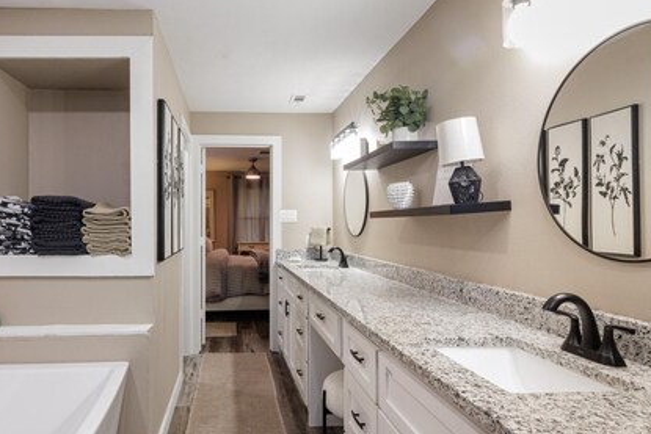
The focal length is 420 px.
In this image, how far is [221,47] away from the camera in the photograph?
2543mm

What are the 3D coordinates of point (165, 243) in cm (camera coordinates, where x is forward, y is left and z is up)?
(223, 90, -15)

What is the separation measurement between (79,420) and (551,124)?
207cm

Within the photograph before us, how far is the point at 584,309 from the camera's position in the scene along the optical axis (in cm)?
120

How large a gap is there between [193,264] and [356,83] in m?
2.10

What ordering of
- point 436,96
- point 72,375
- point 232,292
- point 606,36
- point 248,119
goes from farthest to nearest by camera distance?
point 232,292, point 248,119, point 436,96, point 72,375, point 606,36

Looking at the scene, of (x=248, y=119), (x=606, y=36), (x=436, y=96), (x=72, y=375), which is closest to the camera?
(x=606, y=36)

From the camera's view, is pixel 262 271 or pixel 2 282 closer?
pixel 2 282

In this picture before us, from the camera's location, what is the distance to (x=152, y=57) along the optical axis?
2022 millimetres

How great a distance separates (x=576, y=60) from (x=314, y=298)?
155 centimetres

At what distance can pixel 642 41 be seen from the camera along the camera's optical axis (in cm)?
121

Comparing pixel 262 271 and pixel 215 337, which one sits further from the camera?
pixel 262 271

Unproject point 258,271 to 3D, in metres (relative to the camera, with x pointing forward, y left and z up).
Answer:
(5.19, 0.87, -0.69)

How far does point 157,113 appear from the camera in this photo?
83.5 inches

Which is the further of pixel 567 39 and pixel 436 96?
pixel 436 96

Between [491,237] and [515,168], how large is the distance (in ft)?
0.93

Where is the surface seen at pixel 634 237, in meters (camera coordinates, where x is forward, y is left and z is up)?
(1.22, -0.77, -0.06)

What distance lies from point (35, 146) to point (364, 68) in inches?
86.6

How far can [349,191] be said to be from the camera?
3.63 m

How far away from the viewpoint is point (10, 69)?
2.00m

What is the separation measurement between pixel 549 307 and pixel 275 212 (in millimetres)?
2979

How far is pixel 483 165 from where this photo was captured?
6.10ft

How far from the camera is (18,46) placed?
1.87 meters
